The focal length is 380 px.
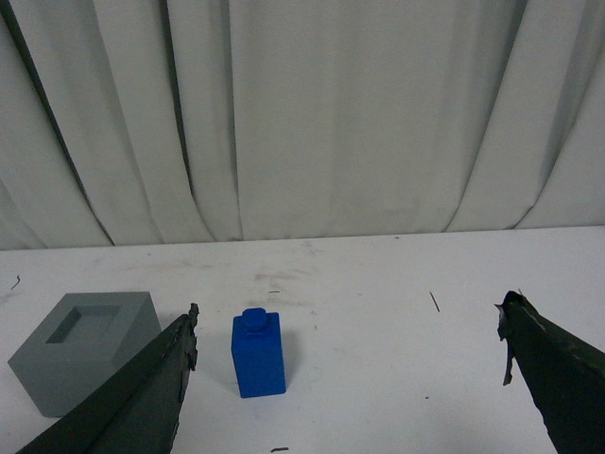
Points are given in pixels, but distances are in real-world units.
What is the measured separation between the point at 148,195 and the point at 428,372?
1.431ft

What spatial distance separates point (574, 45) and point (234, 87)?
1.372 ft

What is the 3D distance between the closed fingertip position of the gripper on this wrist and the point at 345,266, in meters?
0.463

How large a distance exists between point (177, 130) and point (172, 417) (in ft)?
1.506

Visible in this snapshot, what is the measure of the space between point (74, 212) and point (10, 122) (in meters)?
0.147

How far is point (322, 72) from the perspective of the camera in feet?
1.517

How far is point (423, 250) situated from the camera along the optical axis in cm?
58.8

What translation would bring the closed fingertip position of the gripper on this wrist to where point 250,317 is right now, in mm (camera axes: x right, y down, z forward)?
(-56, 56, 245)

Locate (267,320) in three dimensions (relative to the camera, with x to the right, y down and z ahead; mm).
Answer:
(-33, 84, 357)

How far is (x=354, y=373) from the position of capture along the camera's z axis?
0.395 meters

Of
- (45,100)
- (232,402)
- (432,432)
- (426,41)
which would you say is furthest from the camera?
(45,100)

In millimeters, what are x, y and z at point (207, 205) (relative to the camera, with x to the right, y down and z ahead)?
(-144, -39, 568)

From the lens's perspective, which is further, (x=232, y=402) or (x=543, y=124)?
(x=543, y=124)

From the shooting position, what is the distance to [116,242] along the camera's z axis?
613 mm

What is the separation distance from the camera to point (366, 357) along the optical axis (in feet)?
1.350

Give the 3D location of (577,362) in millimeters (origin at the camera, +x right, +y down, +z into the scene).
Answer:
(55, 26, 75)

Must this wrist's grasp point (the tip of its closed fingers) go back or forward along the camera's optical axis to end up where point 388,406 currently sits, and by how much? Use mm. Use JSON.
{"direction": "forward", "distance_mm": 260}

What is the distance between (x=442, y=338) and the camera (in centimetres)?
43.4

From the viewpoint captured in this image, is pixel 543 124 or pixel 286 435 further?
pixel 543 124

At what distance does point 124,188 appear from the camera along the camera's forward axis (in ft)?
1.793

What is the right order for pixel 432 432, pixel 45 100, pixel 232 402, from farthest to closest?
pixel 45 100, pixel 232 402, pixel 432 432

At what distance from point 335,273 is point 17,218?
49.1 cm

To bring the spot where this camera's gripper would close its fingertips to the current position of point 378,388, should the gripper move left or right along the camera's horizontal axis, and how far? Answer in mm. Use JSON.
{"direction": "right", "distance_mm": 68}

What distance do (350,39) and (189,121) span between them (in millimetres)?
222

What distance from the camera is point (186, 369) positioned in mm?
94

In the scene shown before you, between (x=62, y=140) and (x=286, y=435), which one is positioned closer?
(x=286, y=435)

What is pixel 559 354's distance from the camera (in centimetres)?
7.9
